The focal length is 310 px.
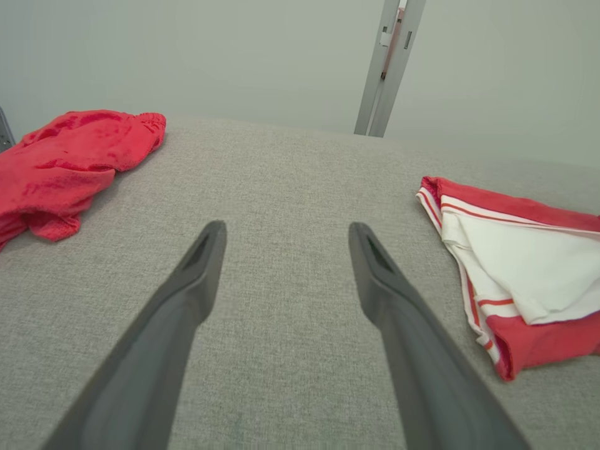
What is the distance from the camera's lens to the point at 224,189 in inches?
11.94

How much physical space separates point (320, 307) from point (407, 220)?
13.6 cm

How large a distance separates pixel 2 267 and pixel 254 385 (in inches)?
8.03

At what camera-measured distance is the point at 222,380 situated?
0.178m

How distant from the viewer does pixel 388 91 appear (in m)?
0.744

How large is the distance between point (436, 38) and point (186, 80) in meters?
0.587

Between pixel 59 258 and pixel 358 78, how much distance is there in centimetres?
71.2

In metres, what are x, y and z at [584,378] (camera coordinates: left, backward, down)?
(-0.188, -0.208, 0.102)

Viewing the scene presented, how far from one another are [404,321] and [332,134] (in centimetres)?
43.6

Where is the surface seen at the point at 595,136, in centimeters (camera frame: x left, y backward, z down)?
(-76.7, -80.7, -23.0)

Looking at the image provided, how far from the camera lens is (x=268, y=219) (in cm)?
27.5

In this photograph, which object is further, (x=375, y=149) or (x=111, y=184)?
(x=375, y=149)

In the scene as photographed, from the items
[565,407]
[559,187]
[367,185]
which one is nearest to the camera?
[565,407]

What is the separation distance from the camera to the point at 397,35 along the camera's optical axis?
0.670 metres

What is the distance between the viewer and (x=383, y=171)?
1.223 ft

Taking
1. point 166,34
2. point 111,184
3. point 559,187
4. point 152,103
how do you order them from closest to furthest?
point 111,184
point 559,187
point 166,34
point 152,103

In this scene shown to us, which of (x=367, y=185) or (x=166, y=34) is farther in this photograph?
(x=166, y=34)

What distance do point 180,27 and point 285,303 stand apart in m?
0.719

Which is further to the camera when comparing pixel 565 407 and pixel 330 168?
pixel 330 168

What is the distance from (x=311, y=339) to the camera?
20.2 cm

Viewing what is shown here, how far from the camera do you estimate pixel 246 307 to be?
0.688ft

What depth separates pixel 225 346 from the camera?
7.50 inches

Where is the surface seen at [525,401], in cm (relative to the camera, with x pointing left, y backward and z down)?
(-13.8, -19.4, 10.8)
